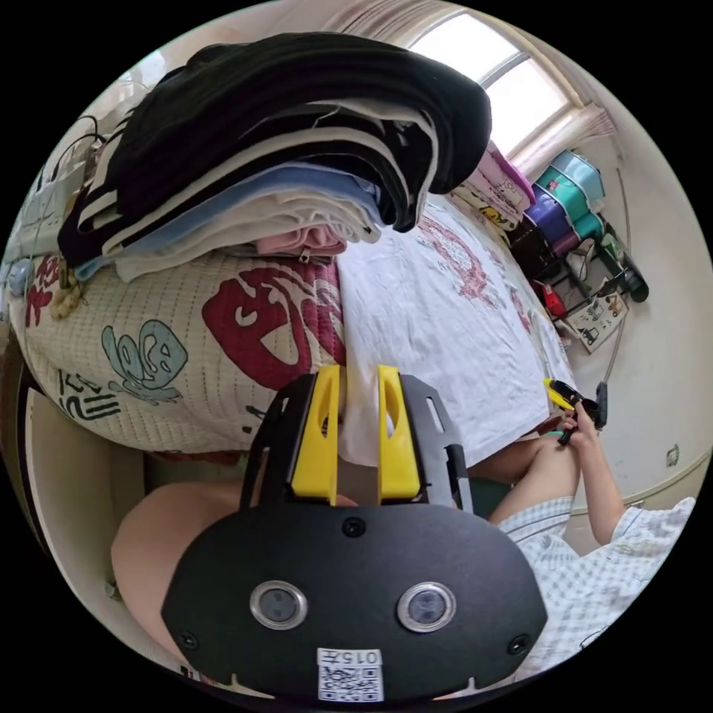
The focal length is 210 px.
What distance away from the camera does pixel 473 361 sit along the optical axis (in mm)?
455

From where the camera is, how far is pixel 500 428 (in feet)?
1.374

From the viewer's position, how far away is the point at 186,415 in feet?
0.866

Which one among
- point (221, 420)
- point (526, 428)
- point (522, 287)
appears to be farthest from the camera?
point (522, 287)

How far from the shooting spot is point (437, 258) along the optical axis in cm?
57.9

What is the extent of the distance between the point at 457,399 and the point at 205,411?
1.424 feet

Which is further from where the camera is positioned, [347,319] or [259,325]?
[347,319]

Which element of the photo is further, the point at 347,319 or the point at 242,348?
the point at 347,319

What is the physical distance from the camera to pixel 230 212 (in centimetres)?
15.3

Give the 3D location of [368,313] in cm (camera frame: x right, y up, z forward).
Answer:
(1.8, 8.6, 34.6)

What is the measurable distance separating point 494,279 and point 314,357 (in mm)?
994

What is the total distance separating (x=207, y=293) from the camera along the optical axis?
217 mm

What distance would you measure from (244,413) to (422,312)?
384mm

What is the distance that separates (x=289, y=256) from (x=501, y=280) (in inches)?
44.00

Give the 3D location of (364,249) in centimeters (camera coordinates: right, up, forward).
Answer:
(1.3, 25.7, 42.6)

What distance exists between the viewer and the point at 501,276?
1.081 m

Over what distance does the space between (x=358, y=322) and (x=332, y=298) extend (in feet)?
0.191

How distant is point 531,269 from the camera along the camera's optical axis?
255.5 cm

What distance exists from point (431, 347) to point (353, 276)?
0.660 feet

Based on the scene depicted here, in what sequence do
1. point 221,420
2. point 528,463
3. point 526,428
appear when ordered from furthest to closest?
1. point 528,463
2. point 526,428
3. point 221,420

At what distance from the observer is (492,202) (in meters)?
1.638

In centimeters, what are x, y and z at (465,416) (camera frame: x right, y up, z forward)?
(21.4, -10.4, 38.0)

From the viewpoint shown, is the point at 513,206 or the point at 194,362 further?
the point at 513,206
